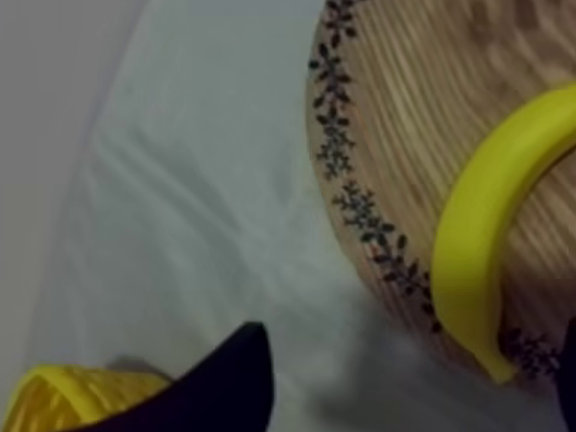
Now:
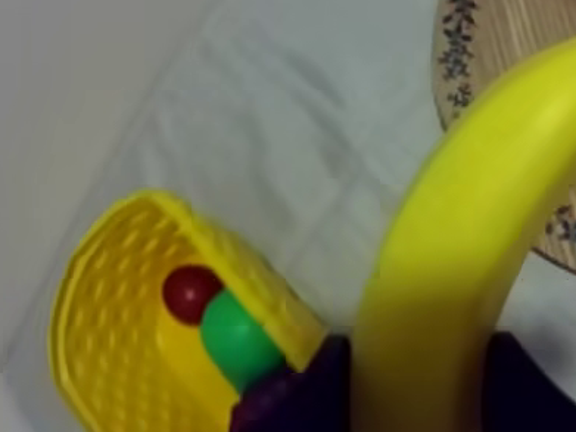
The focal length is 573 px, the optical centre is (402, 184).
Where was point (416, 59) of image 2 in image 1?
[295, 155]
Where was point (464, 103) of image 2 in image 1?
[353, 206]
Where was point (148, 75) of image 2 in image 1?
[44, 212]
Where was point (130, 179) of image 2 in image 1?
[59, 317]
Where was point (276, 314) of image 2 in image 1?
out of view
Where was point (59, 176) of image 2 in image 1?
out of view
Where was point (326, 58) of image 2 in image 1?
[205, 167]
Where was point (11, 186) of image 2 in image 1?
out of view
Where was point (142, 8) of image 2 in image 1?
[12, 148]
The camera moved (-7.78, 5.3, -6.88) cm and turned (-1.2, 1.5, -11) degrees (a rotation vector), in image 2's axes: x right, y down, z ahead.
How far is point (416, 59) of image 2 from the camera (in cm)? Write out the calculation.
Same point in image 1: (295, 155)
Lens distortion: small
With the camera's turn undone = (295, 155) rotated by (1.2, -1.5, 11) degrees = (288, 121)
Shift in x = 288 - 416 = -128 px
Pixels from centre = 288 - 402 = -114 px
Depth = (focal length * move right - pixels from centre * move ahead) / shift = (573 * (-7.78) - (-114) * (-6.88)) / (-128) = (-4457.94 - 784.32) / (-128) = -5242.26 / (-128) = 41.0 cm
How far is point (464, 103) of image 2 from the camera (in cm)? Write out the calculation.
Same point in image 1: (353, 206)
Lens distortion: small
With the camera's turn undone = (353, 206) rotated by (1.2, -1.5, 11) degrees = (336, 183)
Shift in x = 336 - 464 = -128 px
Pixels from centre = 336 - 402 = -66 px
Depth = (focal length * move right - pixels from centre * move ahead) / shift = (573 * (-7.78) - (-66) * (-6.88)) / (-128) = (-4457.94 - 454.08) / (-128) = -4912.02 / (-128) = 38.4 cm
